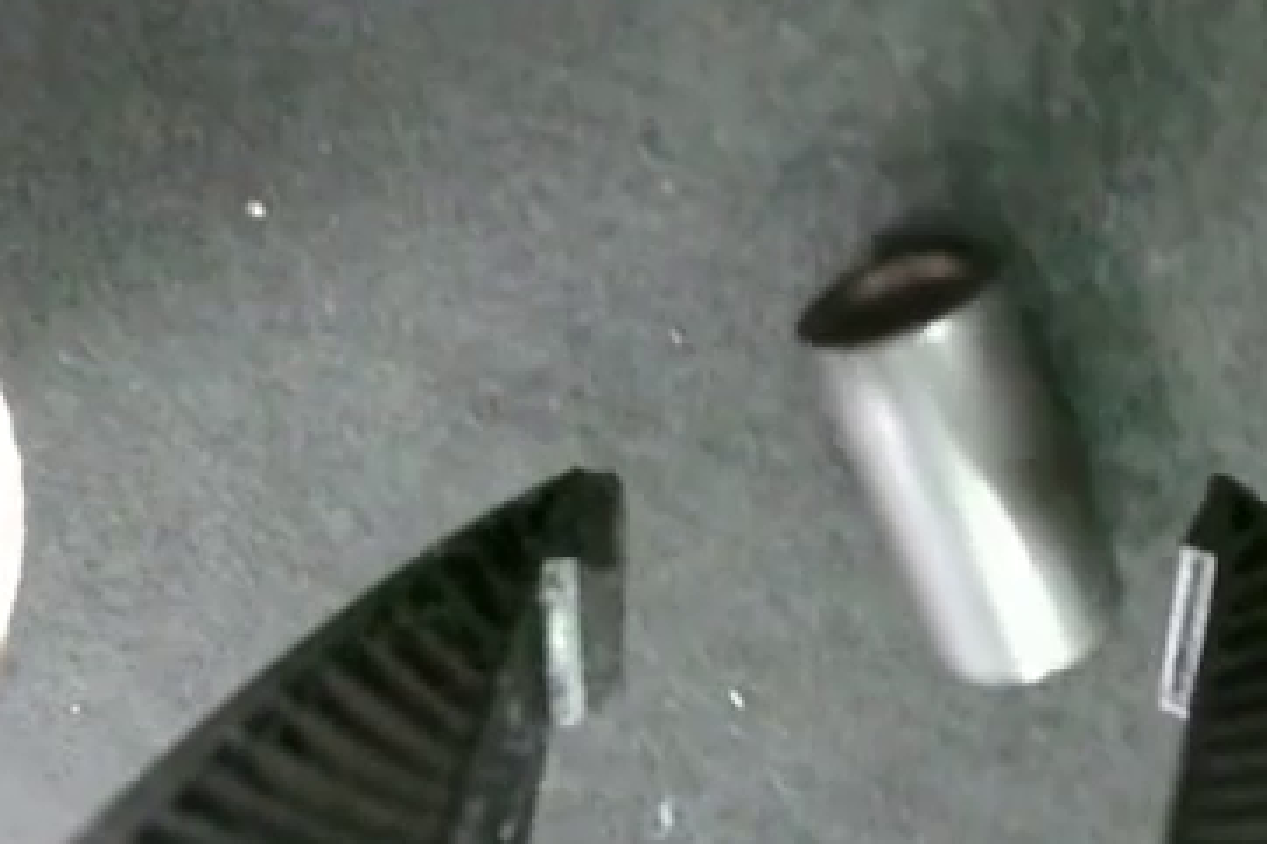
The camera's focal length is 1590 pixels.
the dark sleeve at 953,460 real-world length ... 4.9 centimeters.
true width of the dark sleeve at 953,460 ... 2.2 centimeters.
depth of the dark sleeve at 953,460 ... 15.4 centimeters.
